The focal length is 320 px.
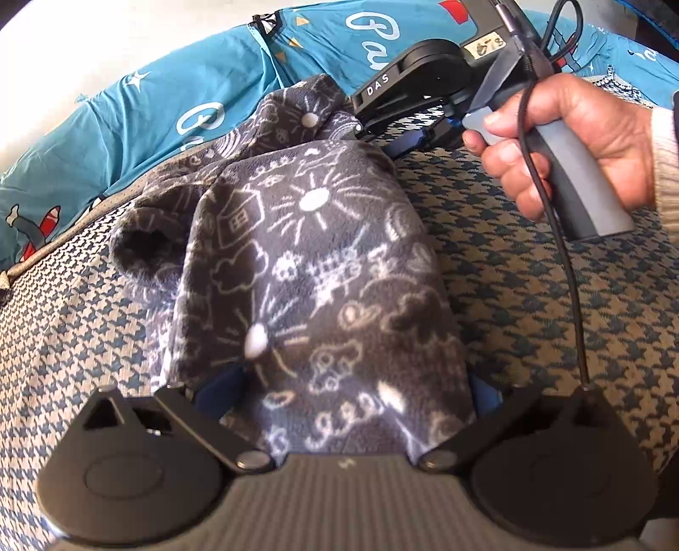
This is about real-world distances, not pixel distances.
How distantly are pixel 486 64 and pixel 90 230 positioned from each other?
0.500m

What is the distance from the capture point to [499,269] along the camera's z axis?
0.195 m

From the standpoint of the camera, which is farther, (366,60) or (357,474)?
(366,60)

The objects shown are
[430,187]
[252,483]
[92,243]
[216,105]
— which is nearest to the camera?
[252,483]

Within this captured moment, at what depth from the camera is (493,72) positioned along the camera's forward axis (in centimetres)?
13.5

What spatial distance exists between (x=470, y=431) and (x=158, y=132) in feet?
1.666

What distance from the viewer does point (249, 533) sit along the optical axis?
41 millimetres

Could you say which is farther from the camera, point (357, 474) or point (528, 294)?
point (528, 294)

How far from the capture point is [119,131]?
1.114 feet

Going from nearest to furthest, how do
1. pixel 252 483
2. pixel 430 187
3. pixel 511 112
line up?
pixel 252 483, pixel 511 112, pixel 430 187

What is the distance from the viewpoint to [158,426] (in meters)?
0.080

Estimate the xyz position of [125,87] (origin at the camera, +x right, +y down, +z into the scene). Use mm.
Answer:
(-332, -309, 311)

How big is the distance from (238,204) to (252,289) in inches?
2.66

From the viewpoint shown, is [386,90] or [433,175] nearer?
[386,90]

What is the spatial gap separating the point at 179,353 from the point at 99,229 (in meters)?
0.340

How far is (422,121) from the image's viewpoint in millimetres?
340

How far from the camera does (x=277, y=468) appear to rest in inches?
2.45

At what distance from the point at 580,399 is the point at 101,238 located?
47.2 cm

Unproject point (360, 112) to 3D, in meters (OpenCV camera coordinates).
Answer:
(0.010, -0.130, 0.202)

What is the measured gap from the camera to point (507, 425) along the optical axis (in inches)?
2.73

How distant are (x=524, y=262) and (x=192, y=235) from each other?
0.714ft

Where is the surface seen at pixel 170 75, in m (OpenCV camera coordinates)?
(-0.257, -0.317, 0.326)

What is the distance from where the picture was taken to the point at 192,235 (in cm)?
17.3
